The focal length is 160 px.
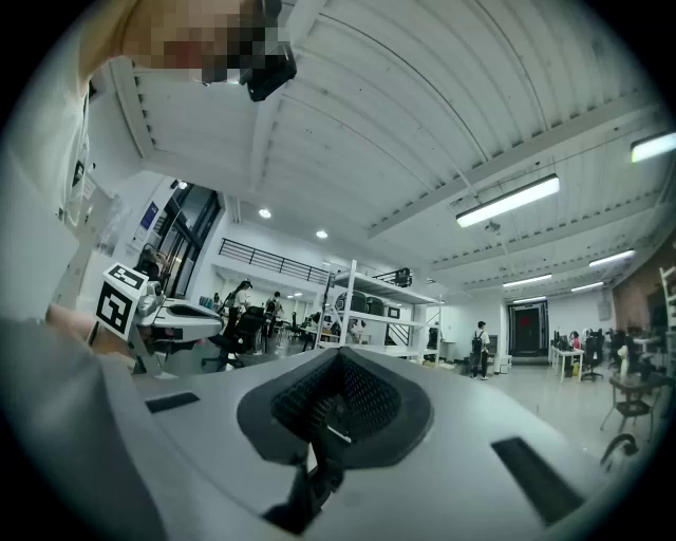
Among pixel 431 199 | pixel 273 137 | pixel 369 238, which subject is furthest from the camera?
pixel 369 238

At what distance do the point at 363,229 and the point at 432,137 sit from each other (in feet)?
5.724

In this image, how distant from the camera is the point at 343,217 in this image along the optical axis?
8.392 ft

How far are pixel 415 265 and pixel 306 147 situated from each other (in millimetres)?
2930

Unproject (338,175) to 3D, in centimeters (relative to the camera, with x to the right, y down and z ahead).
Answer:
(-1.7, -114.1, 177.3)

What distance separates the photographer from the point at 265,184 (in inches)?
79.85

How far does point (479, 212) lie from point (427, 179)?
2.228 ft

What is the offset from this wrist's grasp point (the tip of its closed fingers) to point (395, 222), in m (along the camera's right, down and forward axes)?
(0.800, -0.730, 2.050)

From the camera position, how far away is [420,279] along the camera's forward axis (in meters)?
3.233

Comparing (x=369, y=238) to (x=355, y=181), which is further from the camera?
(x=369, y=238)

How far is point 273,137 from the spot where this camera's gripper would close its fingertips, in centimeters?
203.8

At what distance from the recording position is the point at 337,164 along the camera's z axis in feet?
5.283

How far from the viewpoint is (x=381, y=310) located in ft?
6.657

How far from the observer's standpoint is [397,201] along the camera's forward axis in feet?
6.520

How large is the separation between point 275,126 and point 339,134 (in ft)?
2.162

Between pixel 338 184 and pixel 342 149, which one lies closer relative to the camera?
pixel 342 149

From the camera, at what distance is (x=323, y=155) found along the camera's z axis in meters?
1.525

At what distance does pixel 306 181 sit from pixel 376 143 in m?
1.021

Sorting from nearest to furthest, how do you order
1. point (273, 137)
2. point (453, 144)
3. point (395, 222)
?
1. point (453, 144)
2. point (273, 137)
3. point (395, 222)

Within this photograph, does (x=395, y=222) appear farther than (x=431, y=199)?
Yes

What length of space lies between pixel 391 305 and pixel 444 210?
152.9cm

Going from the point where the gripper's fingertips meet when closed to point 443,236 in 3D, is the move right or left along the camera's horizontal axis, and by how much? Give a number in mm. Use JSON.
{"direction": "right", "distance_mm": 1806}

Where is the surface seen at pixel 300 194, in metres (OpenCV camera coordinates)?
(-0.583, -1.112, 2.203)

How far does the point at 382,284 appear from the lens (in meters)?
1.939

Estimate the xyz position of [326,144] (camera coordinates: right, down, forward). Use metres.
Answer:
(-0.133, -1.285, 1.382)

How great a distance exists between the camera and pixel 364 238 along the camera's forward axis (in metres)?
2.682
